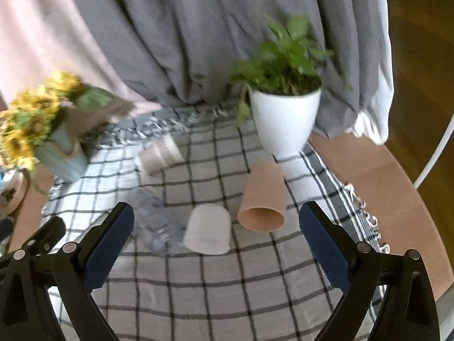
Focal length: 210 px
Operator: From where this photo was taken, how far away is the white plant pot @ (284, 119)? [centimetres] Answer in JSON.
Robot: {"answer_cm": 35.0}
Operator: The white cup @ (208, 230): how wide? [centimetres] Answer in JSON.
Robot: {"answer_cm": 6.5}
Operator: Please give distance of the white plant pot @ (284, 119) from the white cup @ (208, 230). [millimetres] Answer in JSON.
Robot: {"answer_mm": 225}
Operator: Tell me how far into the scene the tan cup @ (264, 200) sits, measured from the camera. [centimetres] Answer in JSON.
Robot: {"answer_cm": 28.4}
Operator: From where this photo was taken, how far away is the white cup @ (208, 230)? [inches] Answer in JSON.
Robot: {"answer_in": 10.6}
